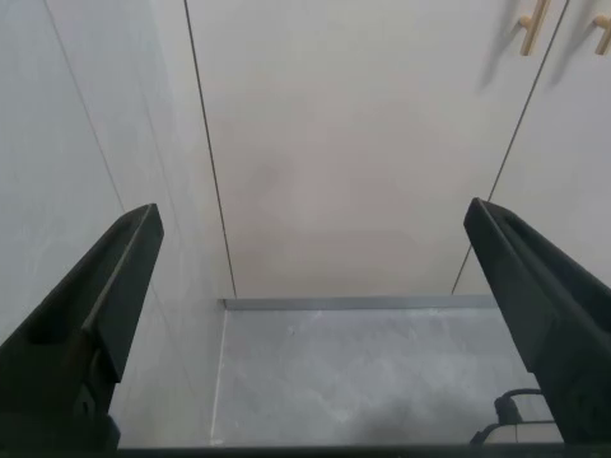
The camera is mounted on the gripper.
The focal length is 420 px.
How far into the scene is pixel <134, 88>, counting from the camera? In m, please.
about 0.377 m
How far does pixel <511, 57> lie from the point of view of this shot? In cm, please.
about 48.9 cm
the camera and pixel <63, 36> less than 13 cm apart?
no
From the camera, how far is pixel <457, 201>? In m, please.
about 0.646 m
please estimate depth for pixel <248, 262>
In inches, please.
about 28.3 in
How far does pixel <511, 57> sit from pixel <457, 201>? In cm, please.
about 22.1 cm
